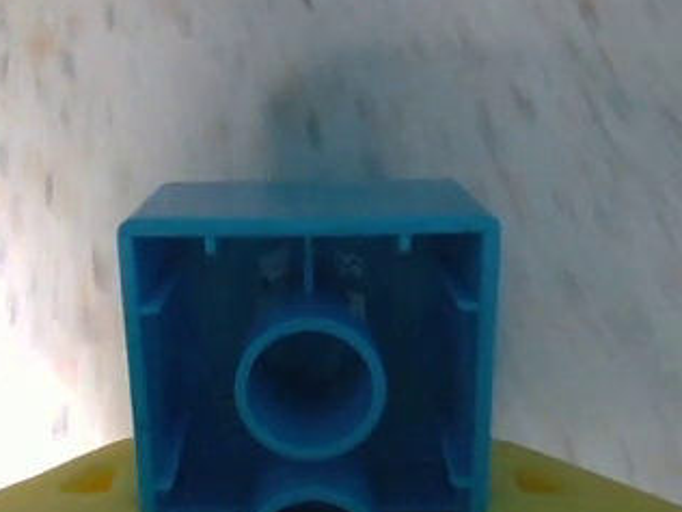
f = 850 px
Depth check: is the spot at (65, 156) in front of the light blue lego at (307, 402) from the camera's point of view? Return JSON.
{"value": false}
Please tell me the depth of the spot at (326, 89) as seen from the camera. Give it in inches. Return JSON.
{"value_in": 4.1}
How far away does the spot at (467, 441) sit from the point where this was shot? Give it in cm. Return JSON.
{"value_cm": 7.4}
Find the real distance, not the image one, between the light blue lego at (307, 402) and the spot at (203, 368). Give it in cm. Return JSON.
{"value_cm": 1.2}
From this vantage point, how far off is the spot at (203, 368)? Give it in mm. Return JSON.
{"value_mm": 84}
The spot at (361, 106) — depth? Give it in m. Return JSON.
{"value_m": 0.106}
